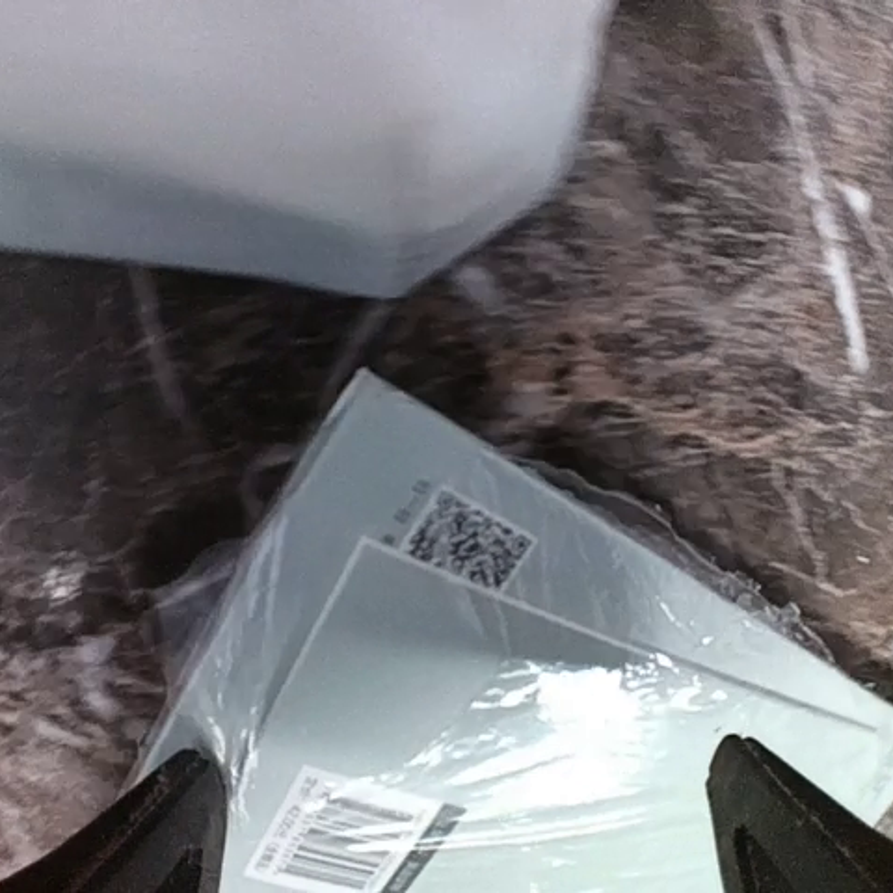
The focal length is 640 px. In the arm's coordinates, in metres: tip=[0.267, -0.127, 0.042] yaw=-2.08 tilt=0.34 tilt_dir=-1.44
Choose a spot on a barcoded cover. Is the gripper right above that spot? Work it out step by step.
Barcoded cover: at (527, 707)
Where the gripper would land: (434, 708)
Gap right in the image ≈ 0.019 m
Gap up in the image ≈ -0.004 m
Image right, in the arm's axes = (cos(yaw), sin(yaw)) = (cos(-2.08), sin(-2.08)) = (-0.487, -0.873)
Image up, in the arm's axes = (-sin(yaw), cos(yaw)) = (0.873, -0.487)
Move = gap right * image right + gap up * image up = 0.019 * (-0.487, -0.873) + (-0.004) * (0.873, -0.487) = (-0.013, -0.015) m
Goal = tip + move = (0.267, -0.127) + (-0.013, -0.015) = (0.254, -0.142) m
Distance to move = sqrt((-0.013)^2 + (-0.015)^2) = 0.01985 m
Lined up (within 0.02 m)? 0.01985 < 0.02, so yes
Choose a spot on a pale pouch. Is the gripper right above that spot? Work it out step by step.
Pale pouch: at (211, 131)
Where the gripper would land: (434, 708)
Gap right in the image ≈ -0.029 m
Gap up in the image ≈ 0.093 m
Image right, in the arm's axes = (cos(yaw), sin(yaw)) = (cos(-2.08), sin(-2.08)) = (-0.487, -0.873)
Image up, in the arm's axes = (-sin(yaw), cos(yaw)) = (0.873, -0.487)
Move = gap right * image right + gap up * image up = -0.029 * (-0.487, -0.873) + 0.093 * (0.873, -0.487) = (0.095, -0.020) m
Goal = tip + move = (0.267, -0.127) + (0.095, -0.020) = (0.362, -0.147) m
Distance to move = sqrt(0.095^2 + (-0.020)^2) = 0.097 m
Lined up (within 0.02 m)? 0.097 >= 0.02, so no
